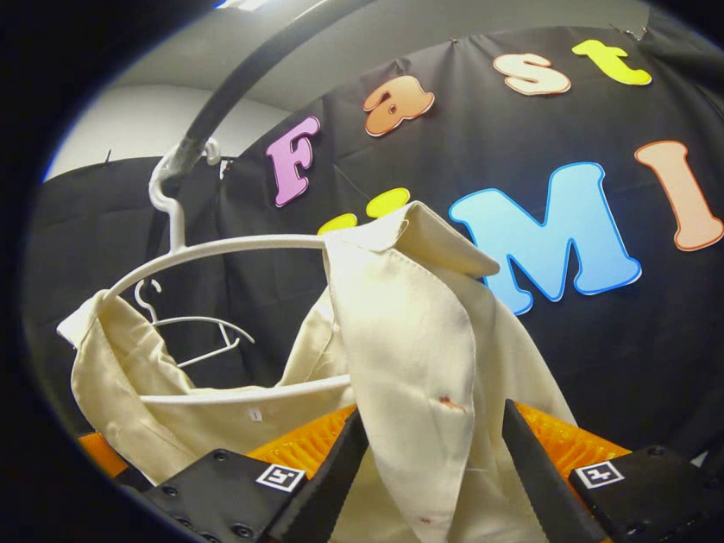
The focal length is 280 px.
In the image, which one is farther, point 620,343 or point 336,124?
point 336,124

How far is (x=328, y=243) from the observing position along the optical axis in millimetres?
136

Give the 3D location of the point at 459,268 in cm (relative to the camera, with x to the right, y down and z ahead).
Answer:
(5.2, -0.2, 14.1)

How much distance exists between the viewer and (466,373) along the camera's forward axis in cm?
9.7

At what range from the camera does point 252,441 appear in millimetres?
155

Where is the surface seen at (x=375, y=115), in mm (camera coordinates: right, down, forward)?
(6, -524, 702)

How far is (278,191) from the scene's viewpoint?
2.967 ft

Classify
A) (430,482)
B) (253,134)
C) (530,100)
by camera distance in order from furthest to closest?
(253,134), (530,100), (430,482)

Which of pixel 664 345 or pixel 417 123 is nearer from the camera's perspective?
pixel 664 345

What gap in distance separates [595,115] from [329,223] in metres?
0.772

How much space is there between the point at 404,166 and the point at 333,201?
23.4cm

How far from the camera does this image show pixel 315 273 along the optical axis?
80.5cm

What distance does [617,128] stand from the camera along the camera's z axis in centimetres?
33.3

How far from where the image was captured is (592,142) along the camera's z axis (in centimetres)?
37.7

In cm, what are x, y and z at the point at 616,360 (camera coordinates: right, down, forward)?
(51.1, 20.8, 35.8)

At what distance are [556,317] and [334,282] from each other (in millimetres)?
505

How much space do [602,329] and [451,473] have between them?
20.60 inches

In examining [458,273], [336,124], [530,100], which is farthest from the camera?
[336,124]

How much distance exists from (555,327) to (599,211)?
28.8 cm

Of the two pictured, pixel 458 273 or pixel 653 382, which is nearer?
pixel 458 273

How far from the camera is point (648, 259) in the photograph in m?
0.317

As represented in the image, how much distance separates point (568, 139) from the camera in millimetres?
411

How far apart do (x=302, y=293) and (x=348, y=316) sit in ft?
2.400
